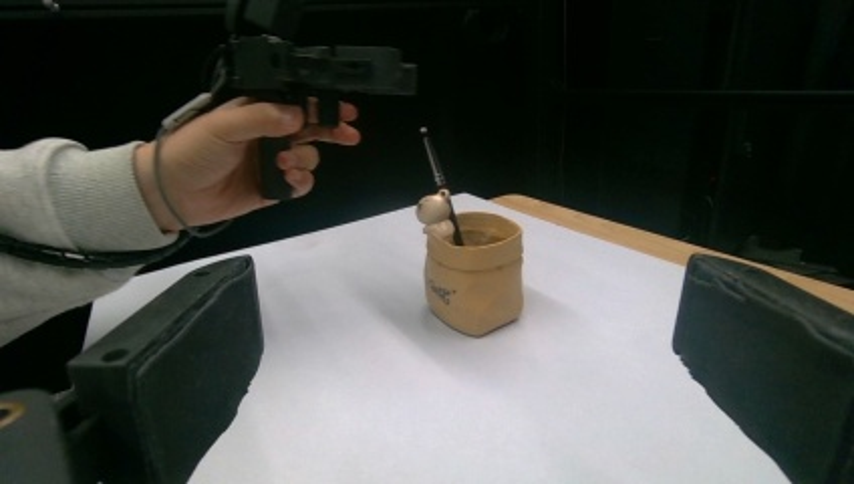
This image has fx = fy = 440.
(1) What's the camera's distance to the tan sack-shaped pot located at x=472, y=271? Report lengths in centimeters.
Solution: 31.9 cm or so.
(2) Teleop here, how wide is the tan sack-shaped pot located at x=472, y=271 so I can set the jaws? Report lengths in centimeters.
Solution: My estimate is 7.4 cm.
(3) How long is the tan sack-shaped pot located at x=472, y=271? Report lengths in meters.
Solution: I'd put the tan sack-shaped pot located at x=472, y=271 at 0.105 m.
